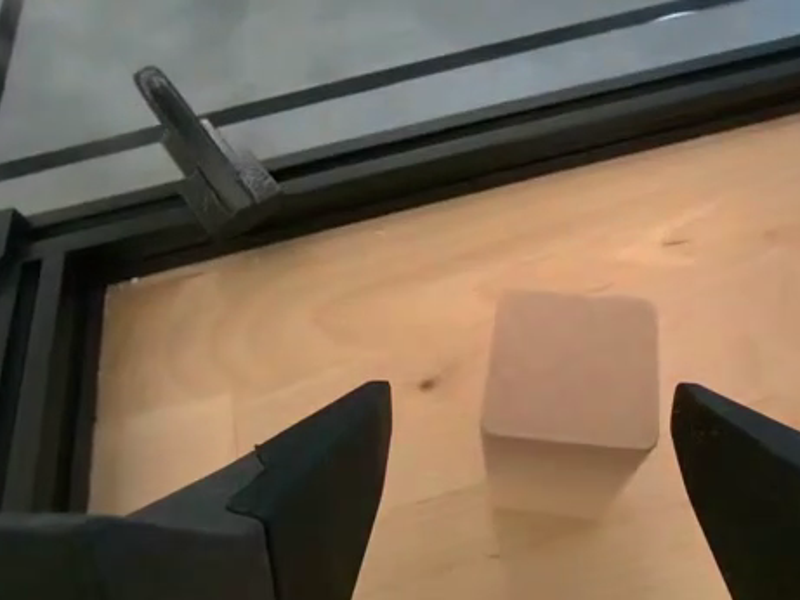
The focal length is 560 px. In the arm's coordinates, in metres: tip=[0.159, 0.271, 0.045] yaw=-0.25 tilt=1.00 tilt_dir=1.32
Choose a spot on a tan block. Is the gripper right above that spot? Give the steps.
Tan block: pixel (575, 385)
Spot straight below the gripper: (529, 415)
Error right in the image ≈ 0.008 m
Error up in the image ≈ -0.001 m
Image right, in the arm's axes = (cos(yaw), sin(yaw)) = (cos(-0.25), sin(-0.25)) = (0.969, -0.247)
Image up, in the arm's axes = (-sin(yaw), cos(yaw)) = (0.247, 0.969)
Move = error right × image right + error up × image up = 0.008 × (0.969, -0.247) + (-0.001) × (0.247, 0.969) = (0.008, -0.003) m
Goal = tip + move = (0.159, 0.271) + (0.008, -0.003) = (0.167, 0.268) m
Distance to move = √(0.008² + (-0.003)²) = 0.009 m
Lined up (within 0.02 m)? 0.009 < 0.02, so yes
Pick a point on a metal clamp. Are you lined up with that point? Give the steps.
Metal clamp: pixel (203, 141)
Spot straight below the gripper: (529, 415)
Error right in the image ≈ -0.098 m
Error up in the image ≈ 0.101 m
Image right, in the arm's axes = (cos(yaw), sin(yaw)) = (cos(-0.25), sin(-0.25)) = (0.969, -0.247)
Image up, in the arm's axes = (-sin(yaw), cos(yaw)) = (0.247, 0.969)
Move = error right × image right + error up × image up = -0.098 × (0.969, -0.247) + 0.101 × (0.247, 0.969) = (-0.070, 0.122) m
Goal = tip + move = (0.159, 0.271) + (-0.070, 0.122) = (0.089, 0.393) m
Distance to move = √((-0.070)² + 0.122²) = 0.141 m
Lined up (within 0.02 m)? 0.141 ≥ 0.02, so no
